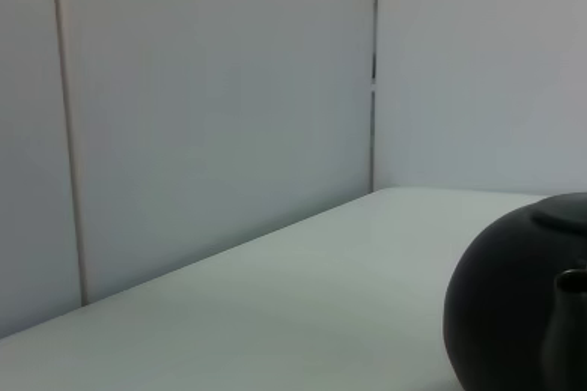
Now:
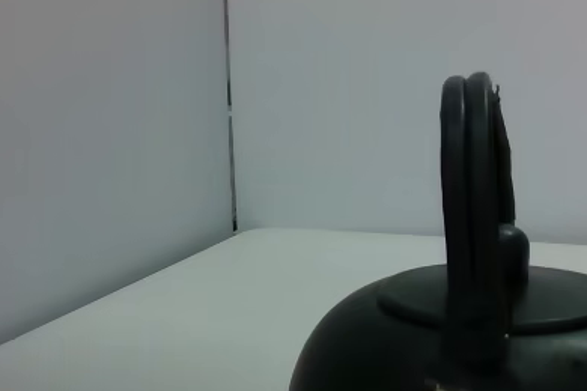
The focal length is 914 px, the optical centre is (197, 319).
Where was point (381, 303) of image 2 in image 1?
[534, 216]
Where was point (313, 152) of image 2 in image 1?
[454, 115]
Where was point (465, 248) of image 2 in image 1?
out of view
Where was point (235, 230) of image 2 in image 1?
[372, 189]
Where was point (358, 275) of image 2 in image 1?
hidden
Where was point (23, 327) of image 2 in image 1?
[187, 260]
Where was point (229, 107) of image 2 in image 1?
[374, 71]
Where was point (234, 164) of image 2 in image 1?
[375, 126]
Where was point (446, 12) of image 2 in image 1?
out of view
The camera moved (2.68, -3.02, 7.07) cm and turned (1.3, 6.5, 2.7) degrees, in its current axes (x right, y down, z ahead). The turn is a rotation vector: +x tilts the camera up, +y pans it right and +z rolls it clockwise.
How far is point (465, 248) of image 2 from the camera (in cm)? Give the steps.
Match in image 1: out of view, so can't triangulate
Estimated depth ≈ 25.5 cm
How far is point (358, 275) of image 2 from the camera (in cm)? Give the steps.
Match in image 1: hidden, so can't triangulate
Estimated depth ≈ 66.1 cm
